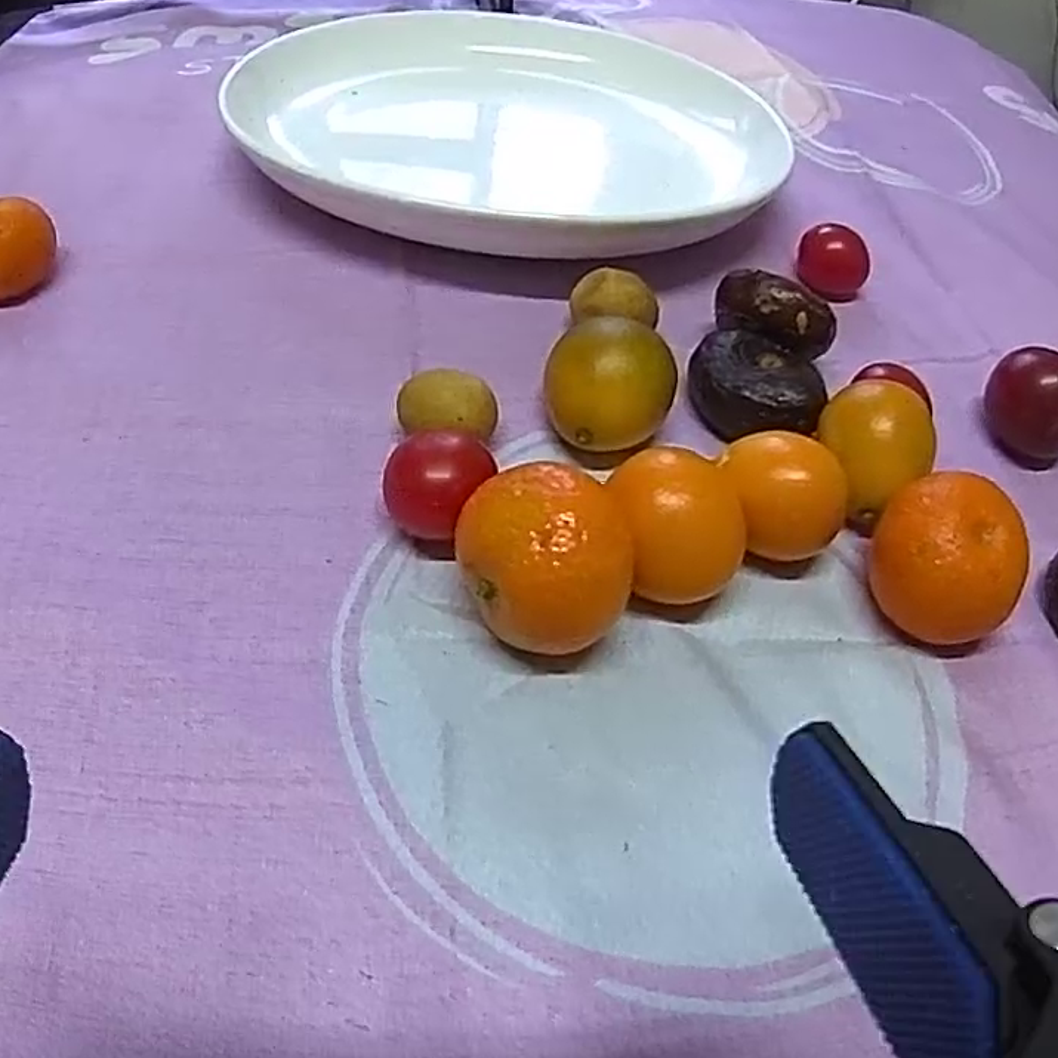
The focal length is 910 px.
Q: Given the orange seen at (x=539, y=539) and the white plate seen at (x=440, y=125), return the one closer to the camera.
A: The closer one is the orange.
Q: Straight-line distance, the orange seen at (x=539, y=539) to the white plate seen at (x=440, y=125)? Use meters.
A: Close to 0.283 m.
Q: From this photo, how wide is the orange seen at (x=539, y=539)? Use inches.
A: 1.5 in wide.
